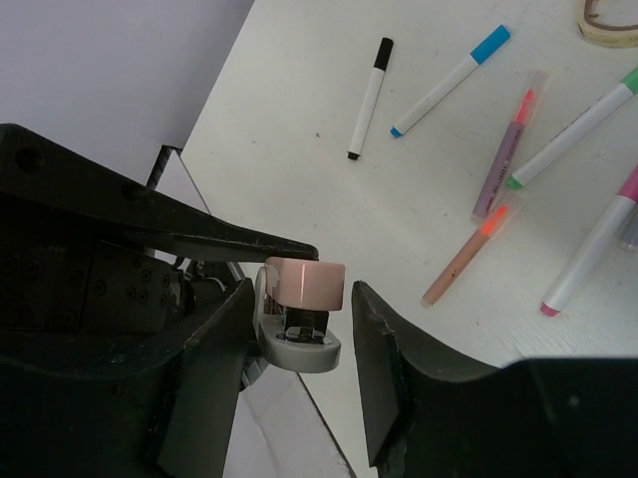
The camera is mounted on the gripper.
How far does pixel (356,151) sit from pixel (615,207) (cm)? Around 22.7cm.
Find the real distance, not the image one, between pixel (127,165) and pixel (34,120). (in cm) Around 15.1cm.
Estimate the distance between the camera and pixel (615,207). (in cm) Around 25.4cm.
Compute the depth of pixel (356,151) in camera coordinates. (in cm) Around 40.2cm.
